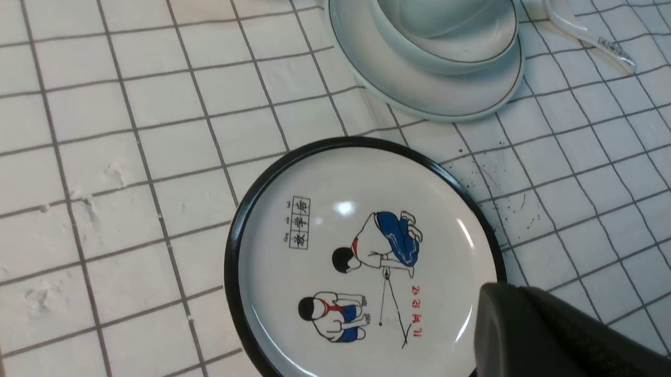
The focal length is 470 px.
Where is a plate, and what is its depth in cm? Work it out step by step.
Location: (362, 259)
Edge pixels: (225, 257), (500, 257)
Size in the image = 500 - 225 = 275 px
Real size: about 18.7 cm
Distance = focal length * real size / size in the image = 470 * 18.7 / 275 = 32.0 cm
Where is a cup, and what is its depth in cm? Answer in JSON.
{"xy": [432, 17], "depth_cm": 36.1}
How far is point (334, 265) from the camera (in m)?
0.311
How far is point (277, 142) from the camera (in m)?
0.339
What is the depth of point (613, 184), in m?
0.412
